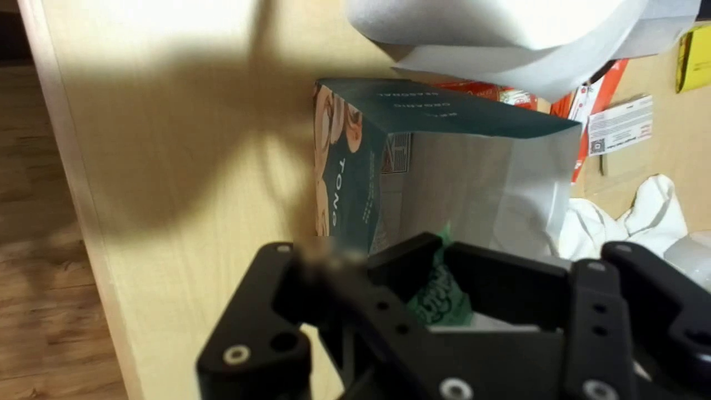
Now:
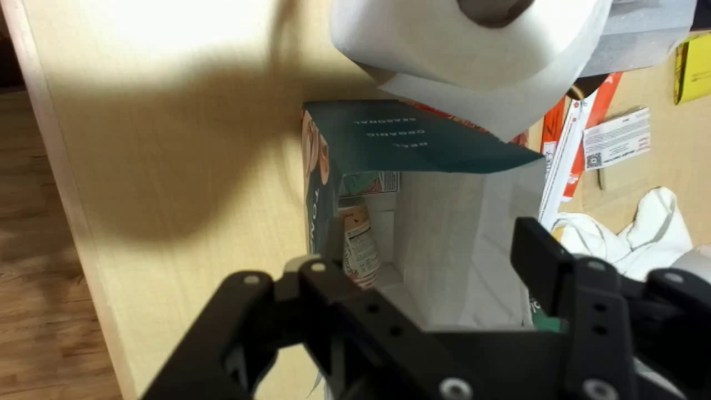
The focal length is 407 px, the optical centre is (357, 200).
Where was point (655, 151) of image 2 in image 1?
[655, 139]
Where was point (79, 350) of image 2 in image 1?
[64, 338]
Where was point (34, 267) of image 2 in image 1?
[19, 252]
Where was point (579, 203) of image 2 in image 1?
[581, 188]
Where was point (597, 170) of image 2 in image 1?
[600, 156]
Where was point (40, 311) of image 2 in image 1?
[25, 298]
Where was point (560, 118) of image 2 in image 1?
[567, 103]
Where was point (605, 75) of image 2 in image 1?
[613, 62]
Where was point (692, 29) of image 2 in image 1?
[697, 18]
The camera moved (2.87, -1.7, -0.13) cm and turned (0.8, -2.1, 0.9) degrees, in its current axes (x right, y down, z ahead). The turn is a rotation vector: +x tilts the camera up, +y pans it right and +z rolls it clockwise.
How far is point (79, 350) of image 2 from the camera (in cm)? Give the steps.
Same point in image 1: (64, 338)
Lens distortion: small
With the camera's turn undone = (64, 338) rotated by (-0.8, 2.1, -0.9) degrees = (87, 345)
Shift in x = 87 - 79 = 8 px, too small to triangulate
Depth by eye ≈ 126.0 cm
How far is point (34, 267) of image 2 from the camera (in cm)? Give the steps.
Same point in image 1: (19, 252)
Lens distortion: small
With the camera's turn undone = (19, 252) rotated by (-0.8, 2.1, -0.9) degrees = (44, 261)
Shift in x = 44 - 34 = 10 px
Pixels from centre = 44 - 357 = -313 px
Depth = (focal length · move right - pixels from centre · move ahead) / shift = (407 · 2.87 - (-313) · (-0.13)) / 10 = (1168.09 - 40.69) / 10 = 1127.4 / 10 = 112.7 cm
